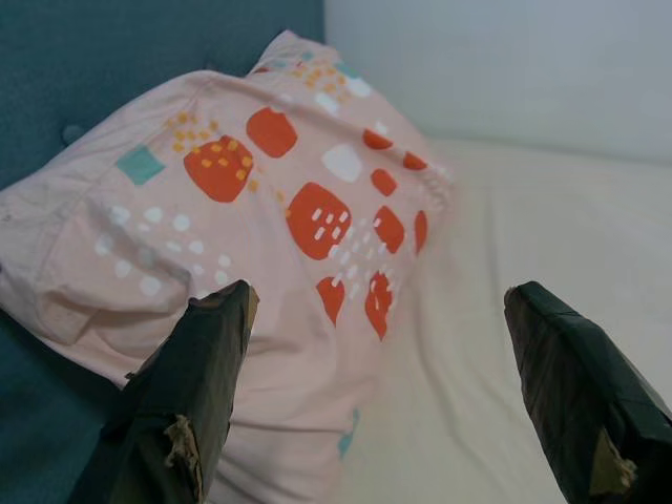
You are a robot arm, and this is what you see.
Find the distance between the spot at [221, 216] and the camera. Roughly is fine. Close to 34 cm.
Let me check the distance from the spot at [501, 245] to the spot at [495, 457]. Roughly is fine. It's about 33 cm.
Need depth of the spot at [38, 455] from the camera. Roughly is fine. 39 cm, roughly.
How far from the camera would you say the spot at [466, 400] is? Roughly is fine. Depth: 46 cm.
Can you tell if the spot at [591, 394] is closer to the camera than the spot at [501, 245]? yes
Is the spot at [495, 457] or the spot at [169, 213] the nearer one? Looks like the spot at [169, 213].
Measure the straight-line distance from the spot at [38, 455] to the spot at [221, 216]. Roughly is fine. ~28 cm
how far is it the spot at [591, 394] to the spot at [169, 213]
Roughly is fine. Approximately 30 cm.
